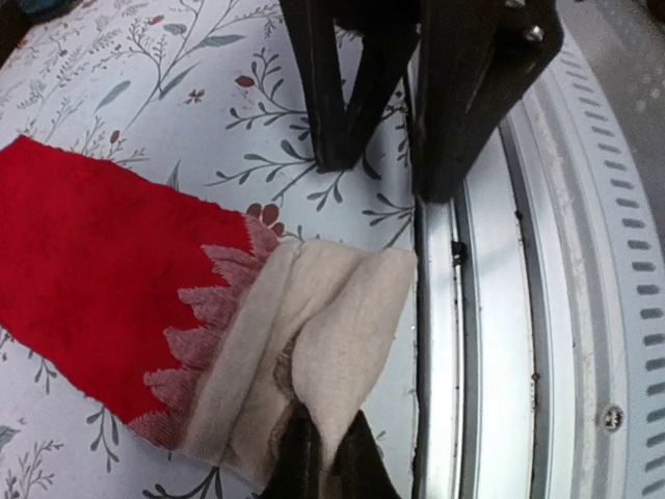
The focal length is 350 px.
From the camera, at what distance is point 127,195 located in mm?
122

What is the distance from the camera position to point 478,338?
0.366 ft

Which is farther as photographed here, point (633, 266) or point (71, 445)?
point (633, 266)

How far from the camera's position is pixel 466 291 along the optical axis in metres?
0.12

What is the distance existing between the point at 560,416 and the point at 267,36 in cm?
22.3

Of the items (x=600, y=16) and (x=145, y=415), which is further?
(x=600, y=16)

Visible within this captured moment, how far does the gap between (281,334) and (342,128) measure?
0.07 m

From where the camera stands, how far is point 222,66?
162 millimetres

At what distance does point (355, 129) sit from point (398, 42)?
0.143 feet

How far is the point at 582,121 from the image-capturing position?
147mm

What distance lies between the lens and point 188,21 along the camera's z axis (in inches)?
7.17

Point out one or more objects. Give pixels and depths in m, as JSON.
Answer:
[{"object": "metal rail", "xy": [488, 312], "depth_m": 0.115}]

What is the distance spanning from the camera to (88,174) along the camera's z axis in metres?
0.12

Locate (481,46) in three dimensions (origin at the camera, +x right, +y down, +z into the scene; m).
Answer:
(0.035, -0.045, 0.068)

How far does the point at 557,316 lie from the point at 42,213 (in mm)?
212

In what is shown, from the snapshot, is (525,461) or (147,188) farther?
(147,188)

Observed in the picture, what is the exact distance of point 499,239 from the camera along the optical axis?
0.410 feet

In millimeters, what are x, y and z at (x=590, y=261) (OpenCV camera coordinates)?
(108, 7, 119)
